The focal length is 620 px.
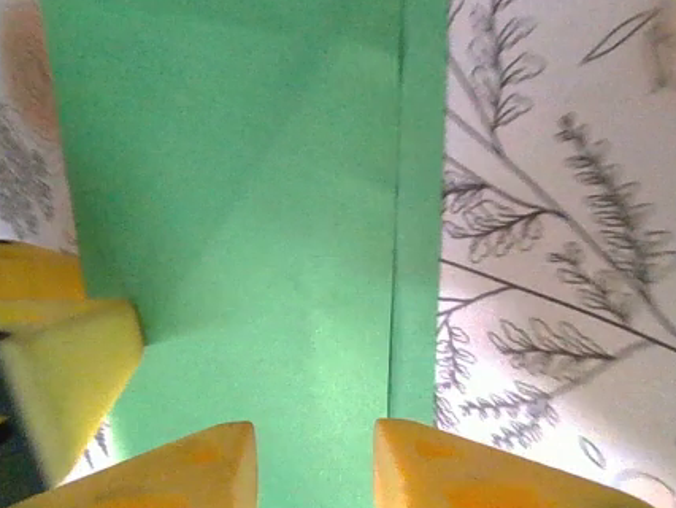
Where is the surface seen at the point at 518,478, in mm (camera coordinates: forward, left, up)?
(74, -21, -26)

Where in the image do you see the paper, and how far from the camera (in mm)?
(240, 119), 119 mm

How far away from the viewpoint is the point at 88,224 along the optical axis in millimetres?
154

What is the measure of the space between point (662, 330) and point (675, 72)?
0.113 feet

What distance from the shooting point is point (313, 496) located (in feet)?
0.482

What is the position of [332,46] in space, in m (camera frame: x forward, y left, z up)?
(0.103, 0.001, 0.035)

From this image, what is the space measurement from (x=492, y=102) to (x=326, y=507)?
0.101m

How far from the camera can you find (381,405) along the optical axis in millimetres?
125

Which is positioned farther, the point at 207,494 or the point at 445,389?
the point at 445,389

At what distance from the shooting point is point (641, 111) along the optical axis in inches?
3.09

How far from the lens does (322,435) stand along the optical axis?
0.453ft

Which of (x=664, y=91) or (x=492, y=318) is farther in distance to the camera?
(x=492, y=318)

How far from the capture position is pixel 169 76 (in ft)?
0.408

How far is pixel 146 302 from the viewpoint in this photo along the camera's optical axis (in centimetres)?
15.3

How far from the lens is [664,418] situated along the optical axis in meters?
0.091

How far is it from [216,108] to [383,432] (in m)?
0.070
